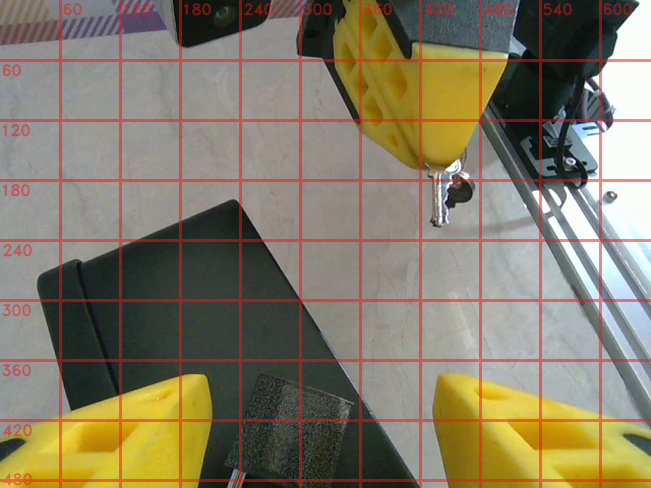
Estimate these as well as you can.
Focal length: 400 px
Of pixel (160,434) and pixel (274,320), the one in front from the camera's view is pixel (160,434).
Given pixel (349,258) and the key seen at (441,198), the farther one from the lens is pixel (349,258).
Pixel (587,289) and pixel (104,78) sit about 575 mm from each other.
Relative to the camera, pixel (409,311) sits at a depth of 336 mm.
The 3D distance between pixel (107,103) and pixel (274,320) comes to 443 mm.
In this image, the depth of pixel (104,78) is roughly 488 mm.
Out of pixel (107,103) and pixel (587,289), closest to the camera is pixel (587,289).
